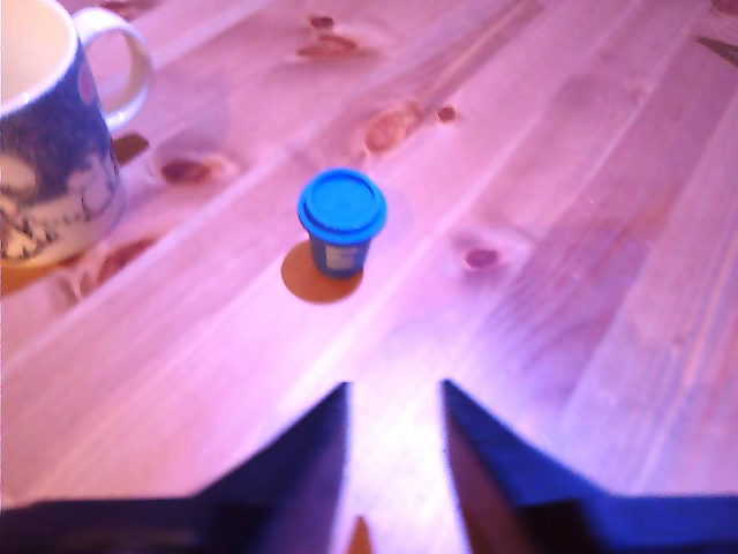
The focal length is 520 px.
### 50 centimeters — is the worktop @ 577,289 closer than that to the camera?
Yes.

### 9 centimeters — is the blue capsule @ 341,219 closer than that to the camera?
No.

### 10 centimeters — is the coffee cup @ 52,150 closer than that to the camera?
No.

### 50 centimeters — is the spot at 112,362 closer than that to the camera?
Yes.

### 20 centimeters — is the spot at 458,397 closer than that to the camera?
Yes.

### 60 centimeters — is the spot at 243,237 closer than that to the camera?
Yes.

